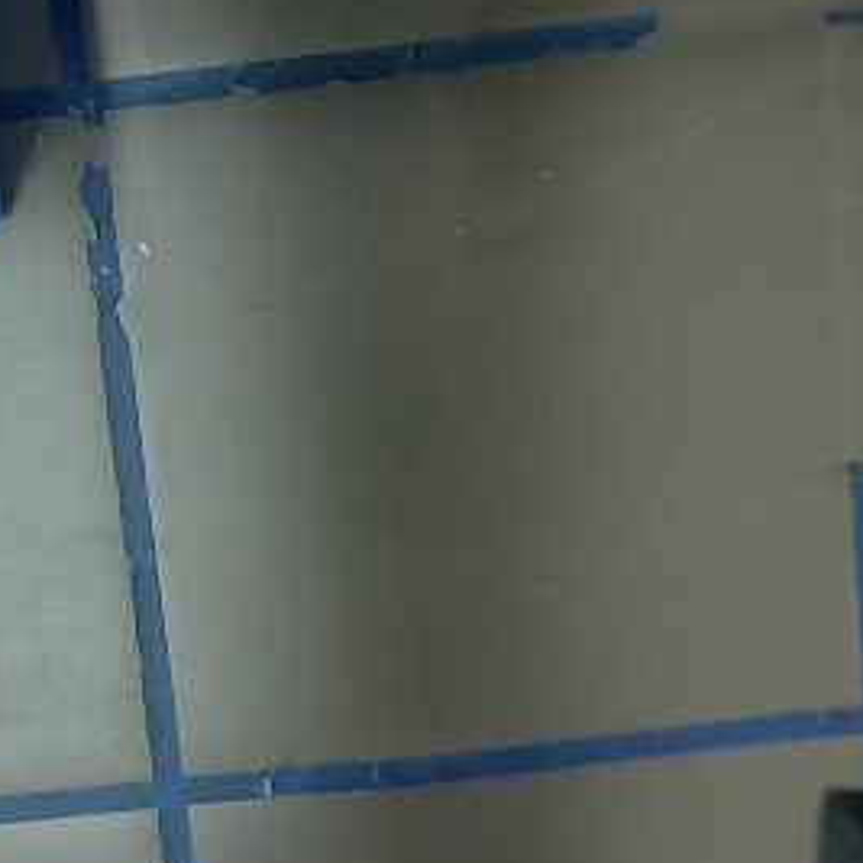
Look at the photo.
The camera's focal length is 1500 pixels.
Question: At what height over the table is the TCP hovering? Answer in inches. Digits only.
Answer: 13.0

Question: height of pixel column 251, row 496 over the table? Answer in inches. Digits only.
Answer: 0.0

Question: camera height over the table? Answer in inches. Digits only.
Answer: 19.0

